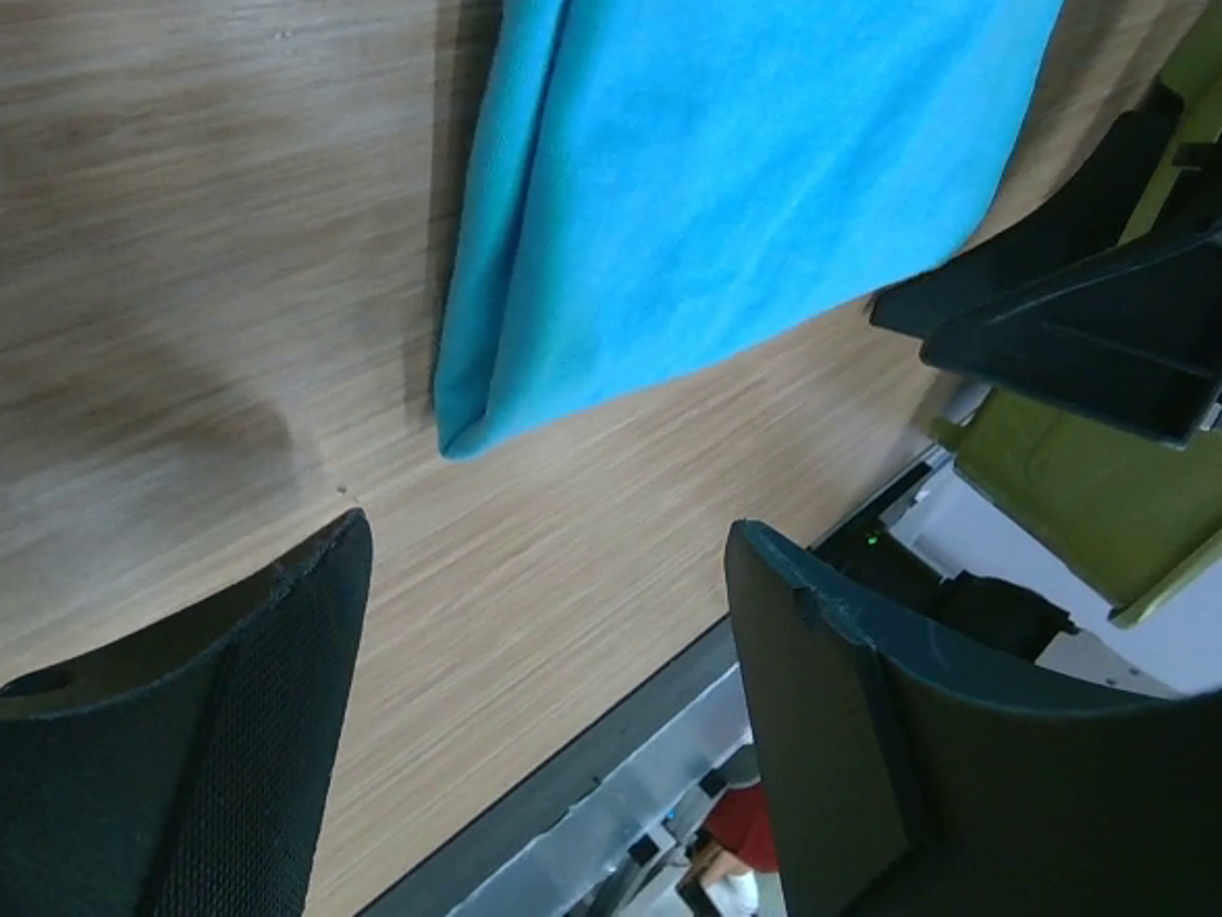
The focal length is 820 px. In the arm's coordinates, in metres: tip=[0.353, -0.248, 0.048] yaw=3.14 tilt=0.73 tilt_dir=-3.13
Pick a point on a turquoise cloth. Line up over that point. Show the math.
Turquoise cloth: pixel (751, 121)
Where the gripper would land: (459, 434)
Offset right in the image ≈ 0.070 m
Offset up in the image ≈ 0.045 m
Image right, in the arm's axes = (cos(yaw), sin(yaw)) = (cos(3.14), sin(3.14)) = (-1.000, 0.002)
Image up, in the arm's axes = (-sin(yaw), cos(yaw)) = (-0.002, -1.000)
Move = offset right · image right + offset up · image up = 0.070 · (-1.000, 0.002) + 0.045 · (-0.002, -1.000) = (-0.070, -0.045) m
Goal = tip + move = (0.353, -0.248) + (-0.070, -0.045) = (0.283, -0.293) m
Distance to move = √((-0.070)² + (-0.045)²) = 0.083 m
Lined up already (within 0.02 m)? 0.083 ≥ 0.02, so no
